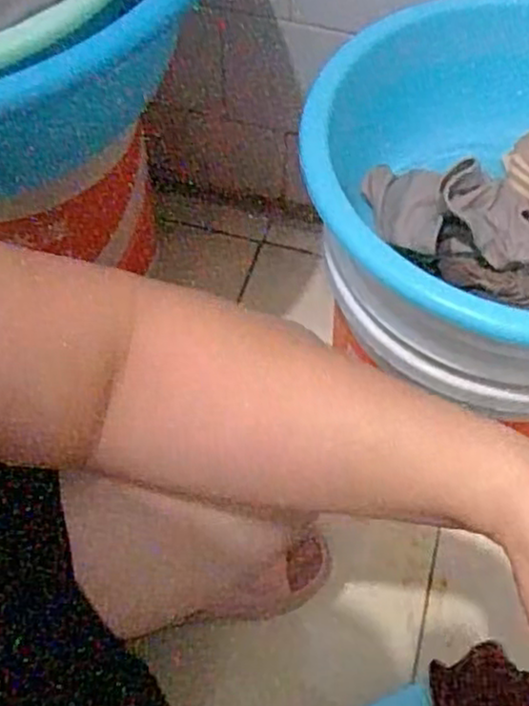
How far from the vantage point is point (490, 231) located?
523 millimetres

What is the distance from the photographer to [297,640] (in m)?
0.75

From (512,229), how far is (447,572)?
15.93 inches

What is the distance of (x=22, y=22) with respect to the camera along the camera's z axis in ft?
1.47

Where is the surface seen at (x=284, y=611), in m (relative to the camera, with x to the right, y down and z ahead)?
(0.022, 0.258, 0.755)

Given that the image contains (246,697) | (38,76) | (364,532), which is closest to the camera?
(38,76)

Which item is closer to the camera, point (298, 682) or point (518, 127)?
point (518, 127)

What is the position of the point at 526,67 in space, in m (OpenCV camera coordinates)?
(0.219, -0.238, 0.590)

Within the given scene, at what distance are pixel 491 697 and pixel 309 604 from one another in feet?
0.80

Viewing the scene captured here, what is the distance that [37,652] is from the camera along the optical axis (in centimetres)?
41.1

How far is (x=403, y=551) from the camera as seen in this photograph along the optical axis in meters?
0.79

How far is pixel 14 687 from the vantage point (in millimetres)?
409

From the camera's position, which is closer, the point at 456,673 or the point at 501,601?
the point at 456,673

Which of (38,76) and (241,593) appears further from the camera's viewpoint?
(241,593)

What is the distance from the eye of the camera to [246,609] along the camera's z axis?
75.2cm

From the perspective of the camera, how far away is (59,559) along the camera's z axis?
406 millimetres

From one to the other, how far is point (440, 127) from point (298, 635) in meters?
0.51

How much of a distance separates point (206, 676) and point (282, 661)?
0.08 m

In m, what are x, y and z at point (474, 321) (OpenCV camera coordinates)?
(0.128, -0.020, 0.441)

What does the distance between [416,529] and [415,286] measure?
415 mm

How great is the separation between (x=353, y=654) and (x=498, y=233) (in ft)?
1.47

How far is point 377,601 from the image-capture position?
754 mm

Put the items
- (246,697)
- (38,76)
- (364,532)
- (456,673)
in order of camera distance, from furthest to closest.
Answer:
(364,532) → (246,697) → (456,673) → (38,76)
